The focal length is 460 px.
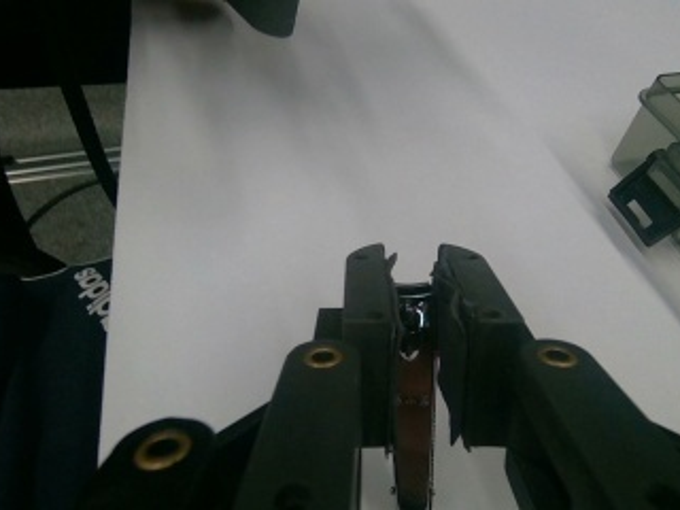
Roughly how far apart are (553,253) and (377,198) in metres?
0.07

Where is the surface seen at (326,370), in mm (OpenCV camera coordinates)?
(-2, 17, 67)

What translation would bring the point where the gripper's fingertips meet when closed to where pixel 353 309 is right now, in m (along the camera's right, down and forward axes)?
(-0.014, 0.003, -0.032)

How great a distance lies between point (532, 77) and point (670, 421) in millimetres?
182

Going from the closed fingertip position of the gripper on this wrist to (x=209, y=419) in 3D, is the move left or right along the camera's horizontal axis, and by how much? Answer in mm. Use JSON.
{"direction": "left", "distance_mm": 53}

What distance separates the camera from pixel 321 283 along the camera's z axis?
16.0 centimetres

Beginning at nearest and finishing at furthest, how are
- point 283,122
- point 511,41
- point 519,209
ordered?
point 519,209, point 283,122, point 511,41

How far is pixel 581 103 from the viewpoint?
227 mm

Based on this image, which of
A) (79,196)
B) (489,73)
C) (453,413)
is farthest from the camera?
(79,196)

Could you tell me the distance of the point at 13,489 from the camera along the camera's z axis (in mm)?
191

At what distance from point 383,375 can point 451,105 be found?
18.0cm

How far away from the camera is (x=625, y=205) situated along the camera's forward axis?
173mm

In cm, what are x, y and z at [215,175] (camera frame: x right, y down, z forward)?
(-5.0, -3.2, 19.1)

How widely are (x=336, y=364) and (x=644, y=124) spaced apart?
0.17 metres

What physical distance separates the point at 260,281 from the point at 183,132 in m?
0.09

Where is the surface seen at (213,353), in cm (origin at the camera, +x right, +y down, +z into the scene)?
(-3.8, 3.0, 14.4)

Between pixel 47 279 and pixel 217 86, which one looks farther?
pixel 47 279

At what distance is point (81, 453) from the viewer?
20.5cm

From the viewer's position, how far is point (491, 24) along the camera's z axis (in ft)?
0.90

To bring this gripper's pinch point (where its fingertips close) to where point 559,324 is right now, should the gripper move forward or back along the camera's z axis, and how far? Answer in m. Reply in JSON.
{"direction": "forward", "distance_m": 0.039}

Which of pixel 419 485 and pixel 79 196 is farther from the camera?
pixel 79 196

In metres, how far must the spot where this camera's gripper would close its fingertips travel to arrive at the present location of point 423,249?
0.06

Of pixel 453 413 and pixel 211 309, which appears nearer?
pixel 453 413

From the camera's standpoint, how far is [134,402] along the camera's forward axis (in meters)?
0.14

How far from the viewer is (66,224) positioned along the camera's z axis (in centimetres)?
111.0

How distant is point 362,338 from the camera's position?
0.248 feet

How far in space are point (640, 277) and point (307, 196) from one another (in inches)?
5.08
